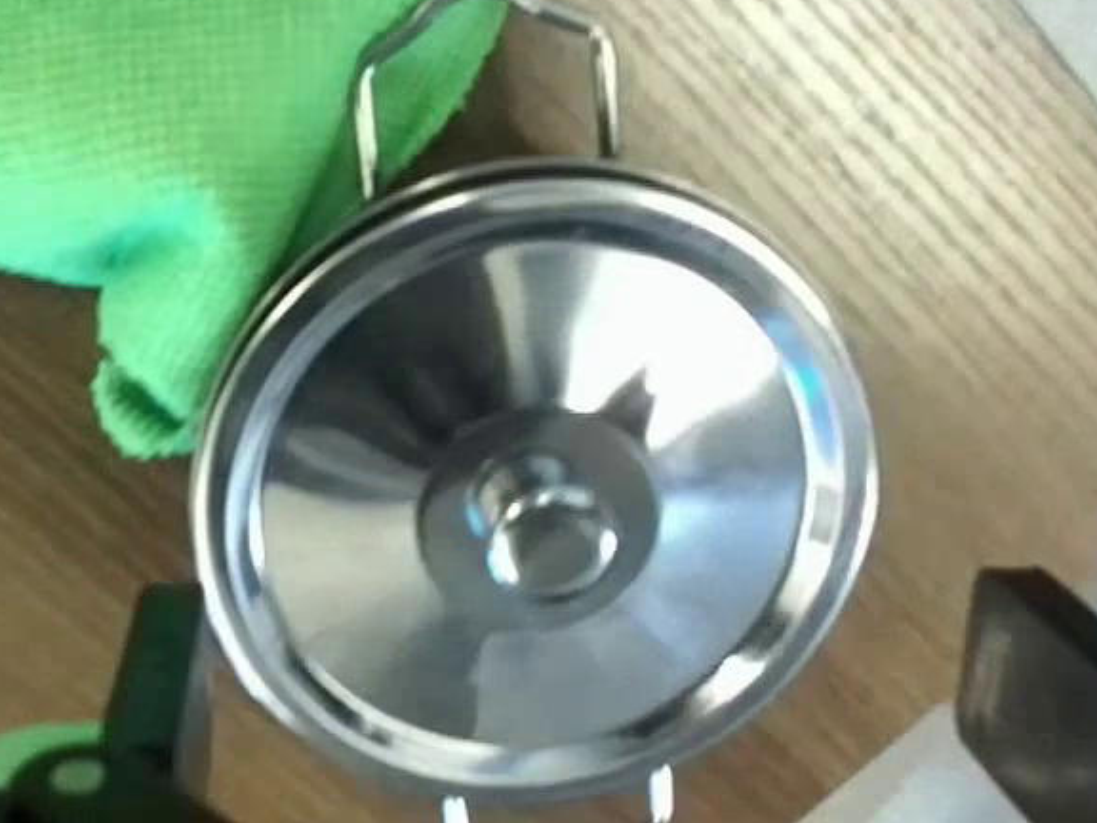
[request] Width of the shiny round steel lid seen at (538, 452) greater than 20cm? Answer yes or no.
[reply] no
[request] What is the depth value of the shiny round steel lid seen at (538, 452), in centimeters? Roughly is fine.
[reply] 18cm
